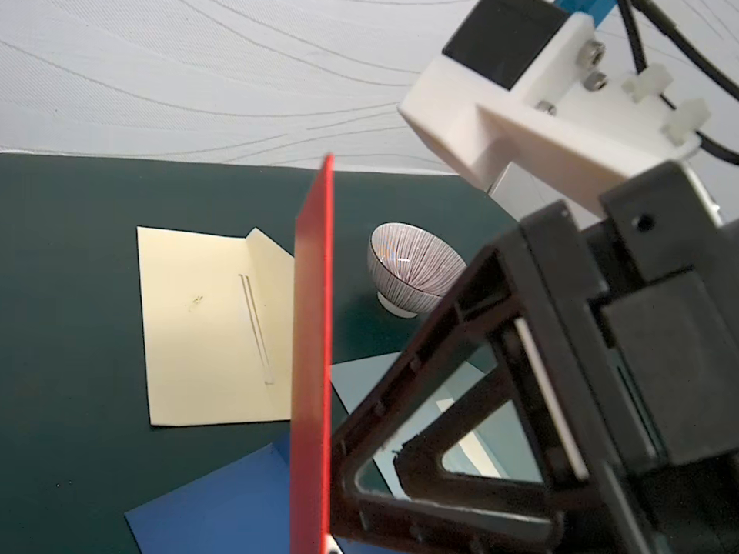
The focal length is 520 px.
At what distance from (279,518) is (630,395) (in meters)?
0.287

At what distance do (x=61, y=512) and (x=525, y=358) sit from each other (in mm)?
293

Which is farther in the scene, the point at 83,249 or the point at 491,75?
the point at 83,249

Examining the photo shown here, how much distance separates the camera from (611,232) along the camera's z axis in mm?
101

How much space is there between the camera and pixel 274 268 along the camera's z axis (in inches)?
19.72

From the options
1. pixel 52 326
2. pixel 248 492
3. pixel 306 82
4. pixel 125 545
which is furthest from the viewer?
pixel 306 82

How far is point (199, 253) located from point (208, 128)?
196 millimetres

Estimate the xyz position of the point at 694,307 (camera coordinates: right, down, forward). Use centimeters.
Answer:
(5.2, 0.5, 8.8)

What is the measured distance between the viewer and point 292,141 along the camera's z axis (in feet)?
2.298

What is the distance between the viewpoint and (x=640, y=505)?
9.1cm

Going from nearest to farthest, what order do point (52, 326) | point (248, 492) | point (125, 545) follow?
point (125, 545)
point (248, 492)
point (52, 326)

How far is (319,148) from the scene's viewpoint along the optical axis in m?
0.732

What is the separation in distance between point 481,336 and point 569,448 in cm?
2.6

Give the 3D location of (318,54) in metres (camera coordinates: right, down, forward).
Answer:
(-0.066, -0.256, 0.646)

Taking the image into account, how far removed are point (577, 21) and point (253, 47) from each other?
0.535 m

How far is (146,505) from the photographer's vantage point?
30.0 cm

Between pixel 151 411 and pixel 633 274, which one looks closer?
pixel 633 274

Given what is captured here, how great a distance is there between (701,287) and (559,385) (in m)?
0.026

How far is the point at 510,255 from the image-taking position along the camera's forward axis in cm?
10.3

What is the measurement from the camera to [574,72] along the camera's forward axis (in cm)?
13.8

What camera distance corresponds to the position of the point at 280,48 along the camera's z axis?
614 millimetres

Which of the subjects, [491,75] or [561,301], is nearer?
[561,301]

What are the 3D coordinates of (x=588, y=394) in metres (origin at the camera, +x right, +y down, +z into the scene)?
(0.037, 0.019, 0.092)
